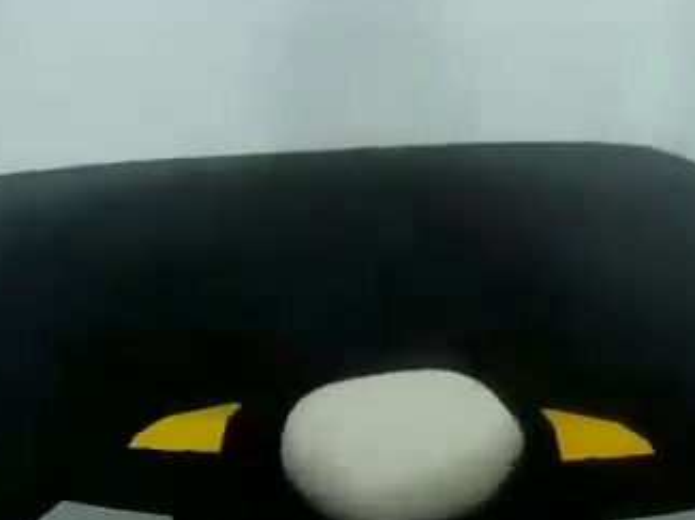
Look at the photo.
For this image, is the camera closer to the white oval charging case @ (400, 446) or not, when compared with the black table @ (336, 257)? Reply YES or NO.
Answer: YES
I need to know: is the point at (516, 54) over 30 cm from the camera? Reply YES or NO.
Answer: YES
Determine the additional camera distance of the point at (539, 7) over the point at (167, 309).
Answer: 24.3 cm
Tell me: the point at (687, 390) or the point at (445, 170), which is nearer the camera?
Answer: the point at (687, 390)
